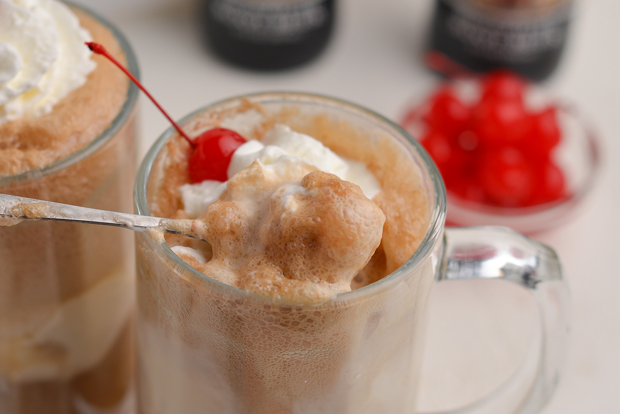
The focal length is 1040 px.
true distance the long red stem at (136, 81) to the red cherry at (202, 146): 28 mm
deeper object, the red cherry at (202, 146) vs the glass bowl of cherries at (505, 151): the glass bowl of cherries
the long red stem at (136, 81) distance from viewpoint: 270 mm
